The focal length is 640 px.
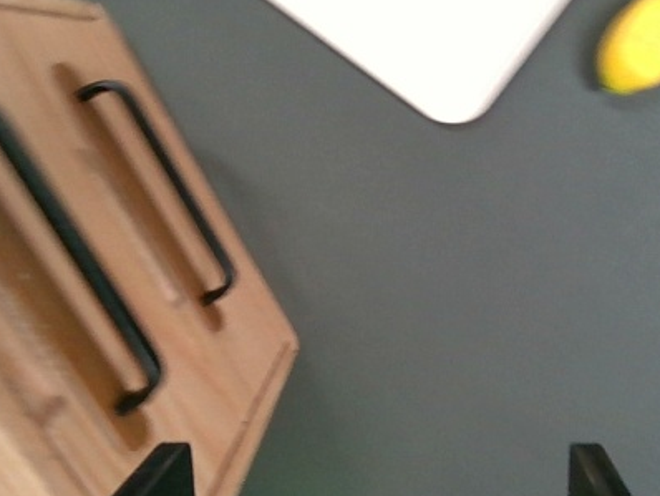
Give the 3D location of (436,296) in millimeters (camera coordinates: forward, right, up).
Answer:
(585, 99, -44)

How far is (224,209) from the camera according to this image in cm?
59.1

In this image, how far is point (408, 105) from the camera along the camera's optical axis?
1.771 ft

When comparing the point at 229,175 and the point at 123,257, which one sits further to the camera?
the point at 229,175

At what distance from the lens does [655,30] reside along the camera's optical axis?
0.460 m

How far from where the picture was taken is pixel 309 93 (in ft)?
1.805

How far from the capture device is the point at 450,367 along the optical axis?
0.604m

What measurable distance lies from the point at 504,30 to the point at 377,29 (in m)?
0.105

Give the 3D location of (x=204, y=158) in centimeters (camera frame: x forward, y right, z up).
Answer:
(58.0, -10.9, 7.9)

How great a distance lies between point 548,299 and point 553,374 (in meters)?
0.077

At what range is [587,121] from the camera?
0.521 m

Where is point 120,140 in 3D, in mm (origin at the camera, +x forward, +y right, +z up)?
(469, -146, 76)

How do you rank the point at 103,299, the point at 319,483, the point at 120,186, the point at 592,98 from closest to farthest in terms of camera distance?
the point at 103,299 → the point at 120,186 → the point at 592,98 → the point at 319,483

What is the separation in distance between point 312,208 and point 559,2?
0.894 ft

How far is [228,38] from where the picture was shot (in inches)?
21.54

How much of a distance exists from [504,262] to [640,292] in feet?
0.424

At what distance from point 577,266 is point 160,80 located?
1.318 ft

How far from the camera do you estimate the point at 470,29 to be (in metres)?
0.513

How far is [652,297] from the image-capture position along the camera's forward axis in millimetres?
555

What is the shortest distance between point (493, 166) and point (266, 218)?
8.18 inches

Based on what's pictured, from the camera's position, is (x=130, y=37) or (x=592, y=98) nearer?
(x=592, y=98)

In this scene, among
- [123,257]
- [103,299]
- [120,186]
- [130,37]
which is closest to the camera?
[103,299]

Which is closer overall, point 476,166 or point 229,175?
point 476,166
